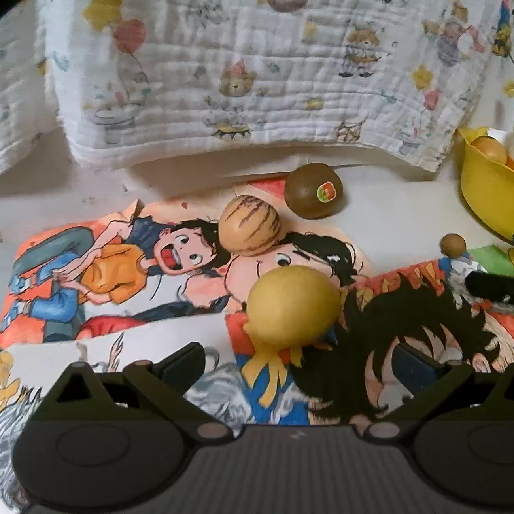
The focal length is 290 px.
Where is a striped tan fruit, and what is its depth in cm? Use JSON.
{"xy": [250, 225], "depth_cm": 23.2}
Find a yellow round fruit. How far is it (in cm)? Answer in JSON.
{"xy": [294, 307], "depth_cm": 17.4}
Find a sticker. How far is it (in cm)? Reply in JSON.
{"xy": [328, 191], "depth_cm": 28.1}
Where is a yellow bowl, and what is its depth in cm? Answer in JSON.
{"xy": [497, 198], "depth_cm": 28.1}
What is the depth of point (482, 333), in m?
0.222
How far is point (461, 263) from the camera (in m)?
0.280
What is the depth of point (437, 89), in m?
0.253
